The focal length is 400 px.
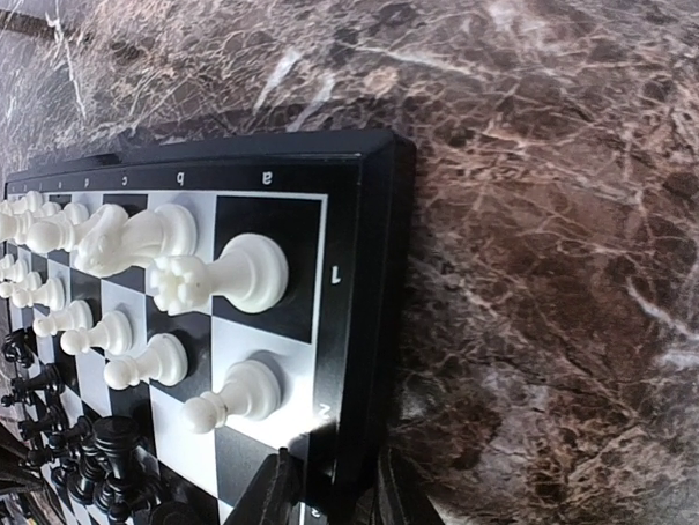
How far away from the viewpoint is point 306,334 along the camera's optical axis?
0.087m

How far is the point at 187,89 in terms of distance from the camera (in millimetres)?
124

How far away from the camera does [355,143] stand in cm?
8.0

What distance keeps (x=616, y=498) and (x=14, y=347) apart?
0.301 meters

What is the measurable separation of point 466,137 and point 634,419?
7.5cm

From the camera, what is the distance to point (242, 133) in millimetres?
113

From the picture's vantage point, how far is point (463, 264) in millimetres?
86

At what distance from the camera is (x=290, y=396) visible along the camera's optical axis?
9.0 cm

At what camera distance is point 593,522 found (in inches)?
2.83

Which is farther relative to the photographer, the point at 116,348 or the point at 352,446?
the point at 116,348

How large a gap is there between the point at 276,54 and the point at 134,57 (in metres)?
0.086

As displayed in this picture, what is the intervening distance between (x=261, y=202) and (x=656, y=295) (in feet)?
0.298

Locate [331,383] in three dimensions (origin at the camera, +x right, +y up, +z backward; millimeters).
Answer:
(-4, -27, -85)

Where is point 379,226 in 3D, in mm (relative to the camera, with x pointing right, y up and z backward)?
(6, 7, -81)

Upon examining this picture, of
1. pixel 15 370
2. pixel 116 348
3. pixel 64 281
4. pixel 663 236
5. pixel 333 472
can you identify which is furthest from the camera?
pixel 15 370

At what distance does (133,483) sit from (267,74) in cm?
15.3

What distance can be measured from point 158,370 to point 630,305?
0.398 feet

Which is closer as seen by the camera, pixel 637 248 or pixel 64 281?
pixel 637 248

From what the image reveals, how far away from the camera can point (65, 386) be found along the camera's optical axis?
16.0 centimetres

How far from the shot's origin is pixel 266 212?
0.089 meters

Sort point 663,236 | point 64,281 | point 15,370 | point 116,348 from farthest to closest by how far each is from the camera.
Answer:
1. point 15,370
2. point 64,281
3. point 116,348
4. point 663,236

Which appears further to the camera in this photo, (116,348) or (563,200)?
(116,348)

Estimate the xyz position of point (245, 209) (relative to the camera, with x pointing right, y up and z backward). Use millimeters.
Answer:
(-25, 13, -92)
